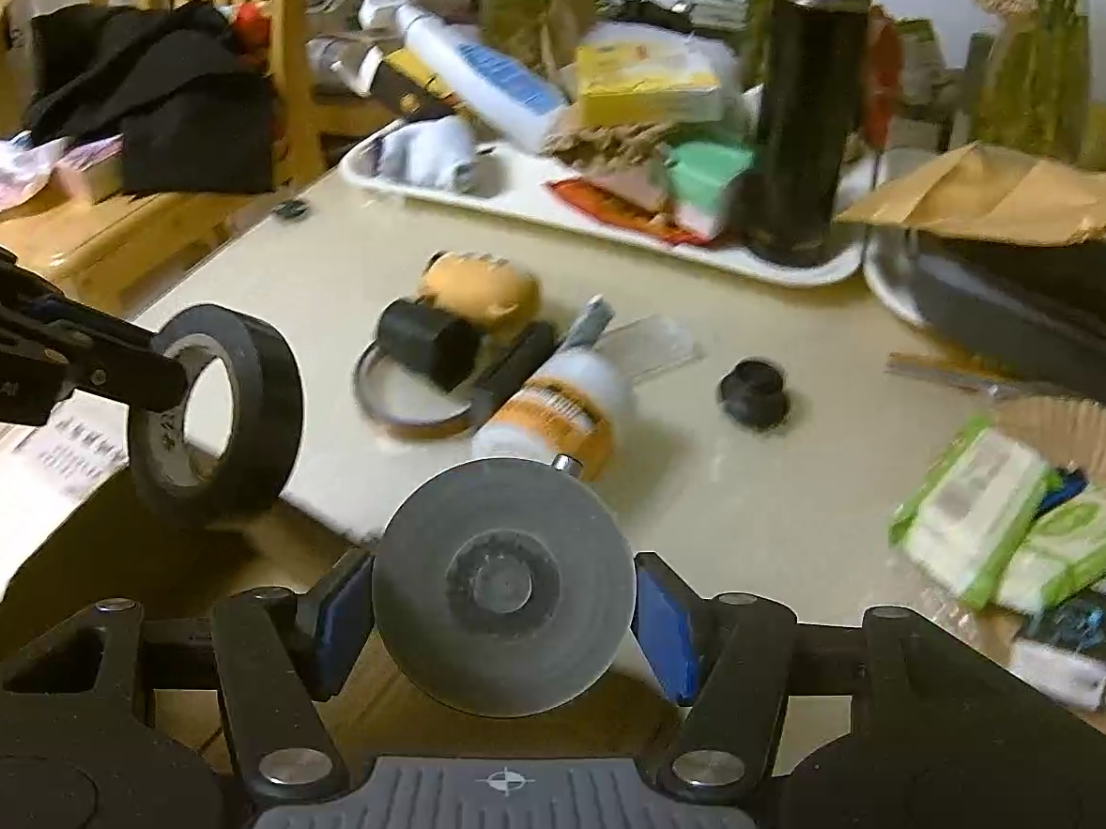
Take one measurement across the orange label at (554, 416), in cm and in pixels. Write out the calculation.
True size ≈ 4.9 cm
Edges: (518, 393), (611, 454)
Size in the image = √((611 - 518)² + (454 - 393)²) = 111 px
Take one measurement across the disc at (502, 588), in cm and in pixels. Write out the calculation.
True size ≈ 4.8 cm
Edges: (396, 660), (610, 516)
Size in the image = √((610 - 396)² + (660 - 516)²) = 258 px
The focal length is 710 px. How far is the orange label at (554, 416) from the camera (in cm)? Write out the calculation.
Distance = focal length · true size / size in the image = 710 · 4.9 / 111 = 31.3 cm
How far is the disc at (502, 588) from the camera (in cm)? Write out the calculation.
Distance = focal length · true size / size in the image = 710 · 4.8 / 258 = 13.2 cm
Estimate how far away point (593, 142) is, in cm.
45.8
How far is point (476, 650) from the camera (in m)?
0.123
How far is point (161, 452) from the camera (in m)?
0.206
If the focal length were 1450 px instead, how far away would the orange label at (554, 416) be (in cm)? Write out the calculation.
Distance = focal length · true size / size in the image = 1450 · 4.9 / 111 = 64.0 cm
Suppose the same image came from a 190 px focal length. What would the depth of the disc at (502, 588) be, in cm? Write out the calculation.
Distance = focal length · true size / size in the image = 190 · 4.8 / 258 = 3.5 cm
